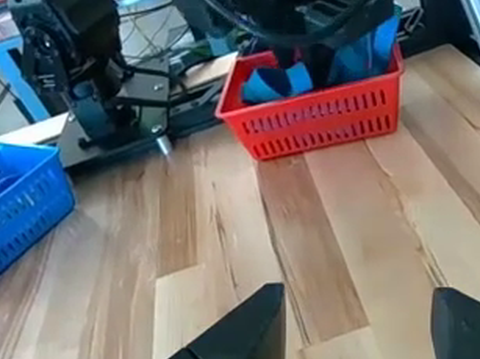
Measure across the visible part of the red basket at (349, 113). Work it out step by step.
Physical span ≈ 14.7 cm
Edges: (217, 107), (397, 101)
Span in the image = √((397 - 217)² + (107 - 101)²) = 180 px
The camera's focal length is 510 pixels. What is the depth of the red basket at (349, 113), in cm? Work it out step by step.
Distance from the camera = focal length · physical span / span in the image = 510 · 14.7 / 180 = 41.6 cm
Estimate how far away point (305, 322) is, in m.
0.299
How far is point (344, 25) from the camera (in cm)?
33.0
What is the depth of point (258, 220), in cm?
38.4
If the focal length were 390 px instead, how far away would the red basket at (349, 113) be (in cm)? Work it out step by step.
Distance from the camera = focal length · physical span / span in the image = 390 · 14.7 / 180 = 31.9 cm
